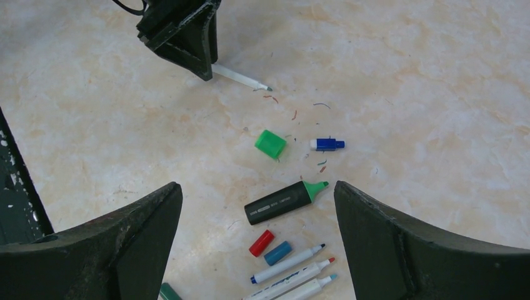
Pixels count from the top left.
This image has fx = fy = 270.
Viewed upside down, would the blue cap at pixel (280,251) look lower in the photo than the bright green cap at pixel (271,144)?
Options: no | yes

no

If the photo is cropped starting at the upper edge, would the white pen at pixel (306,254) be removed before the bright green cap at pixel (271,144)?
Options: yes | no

no

